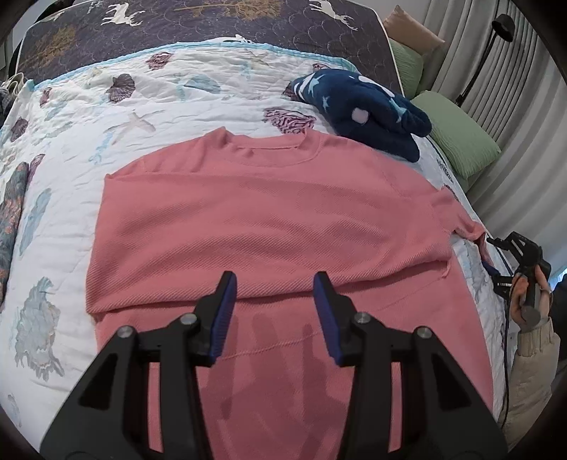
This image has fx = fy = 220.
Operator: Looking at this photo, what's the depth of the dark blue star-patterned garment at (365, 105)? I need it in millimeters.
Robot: About 270 mm.
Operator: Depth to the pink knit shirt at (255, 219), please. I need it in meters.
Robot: 0.182 m or so.
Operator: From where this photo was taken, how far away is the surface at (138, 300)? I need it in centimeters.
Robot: I'd say 12.4 cm.
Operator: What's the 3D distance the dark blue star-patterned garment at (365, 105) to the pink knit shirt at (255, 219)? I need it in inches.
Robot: Straight line: 9.7 in.
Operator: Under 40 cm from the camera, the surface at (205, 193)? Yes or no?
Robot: yes
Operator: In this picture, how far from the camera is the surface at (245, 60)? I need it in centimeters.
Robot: The camera is 52.2 cm from the surface at (245, 60).
